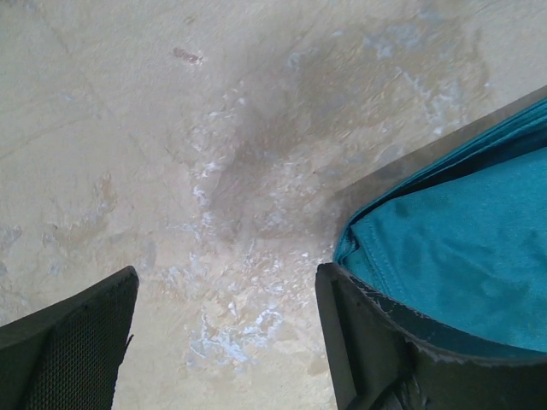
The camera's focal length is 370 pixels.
Pixel (189, 325) and pixel (408, 281): which is further from the camera? Tell me briefly.
It would be pixel (189, 325).
Give me the depth of pixel (144, 313). Use m. Roughly is fine. Tell me briefly.
I'd estimate 0.23m.
Pixel (130, 128) is it farther from camera than pixel (55, 322)?
Yes
Say the depth of pixel (508, 192). Use m. Roughly is fine. Tell me briefly.
Maybe 0.16m.
